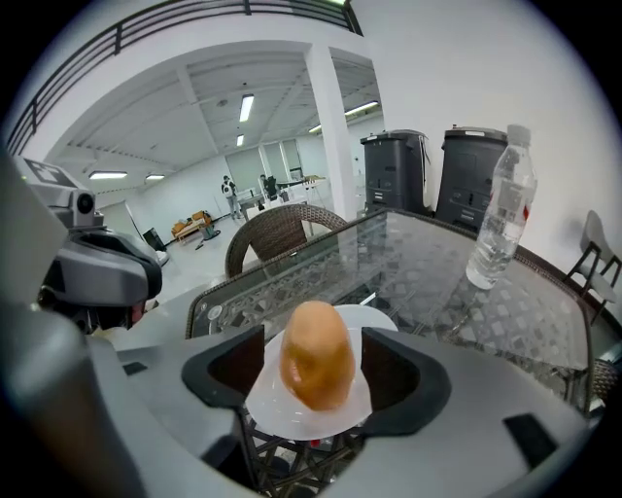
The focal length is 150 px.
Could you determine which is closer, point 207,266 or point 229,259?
point 229,259

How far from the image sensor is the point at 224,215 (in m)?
5.252

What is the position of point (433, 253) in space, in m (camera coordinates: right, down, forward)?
(0.245, -0.001, 0.244)

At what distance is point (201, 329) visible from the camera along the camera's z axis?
0.653 feet

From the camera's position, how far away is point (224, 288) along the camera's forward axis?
0.269 meters

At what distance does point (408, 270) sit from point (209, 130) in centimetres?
429.8

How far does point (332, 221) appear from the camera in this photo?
25.83 inches

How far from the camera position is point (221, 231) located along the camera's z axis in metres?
4.133

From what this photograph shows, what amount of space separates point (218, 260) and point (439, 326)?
3.314m

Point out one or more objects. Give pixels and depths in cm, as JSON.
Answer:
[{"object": "roll", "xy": [318, 356], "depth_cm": 6.8}, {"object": "plate", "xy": [373, 321], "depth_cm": 15.5}]

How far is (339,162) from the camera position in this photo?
4.938 ft

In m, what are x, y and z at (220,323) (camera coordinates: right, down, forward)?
(-0.150, 0.114, 0.207)

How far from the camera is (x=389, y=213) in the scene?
0.404 m

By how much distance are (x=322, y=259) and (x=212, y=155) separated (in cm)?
627.5

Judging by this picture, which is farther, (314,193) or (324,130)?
(314,193)

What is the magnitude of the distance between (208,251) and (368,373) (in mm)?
3987

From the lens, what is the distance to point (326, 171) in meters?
5.723

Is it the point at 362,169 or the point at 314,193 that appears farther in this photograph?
the point at 362,169
